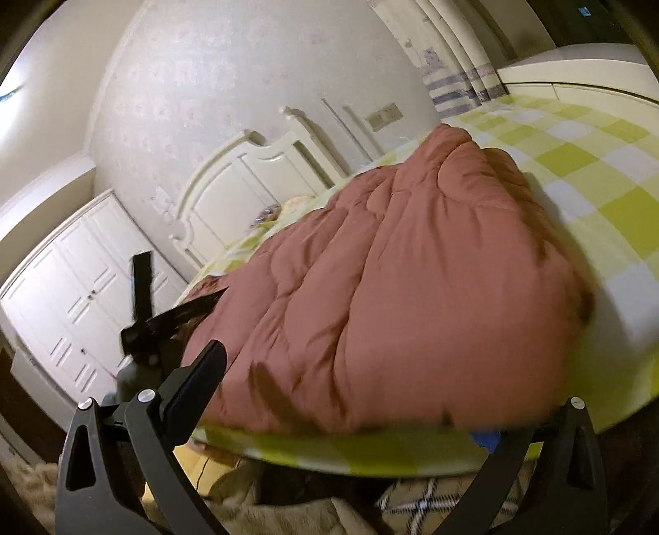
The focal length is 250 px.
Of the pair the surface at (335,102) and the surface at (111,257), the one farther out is the surface at (111,257).
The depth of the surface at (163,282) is two hundred twelve centimetres.
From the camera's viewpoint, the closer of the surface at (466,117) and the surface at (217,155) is the surface at (466,117).
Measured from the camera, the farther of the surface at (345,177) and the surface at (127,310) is the surface at (127,310).
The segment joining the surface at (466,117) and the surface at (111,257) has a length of two hundred seventy-three centimetres.
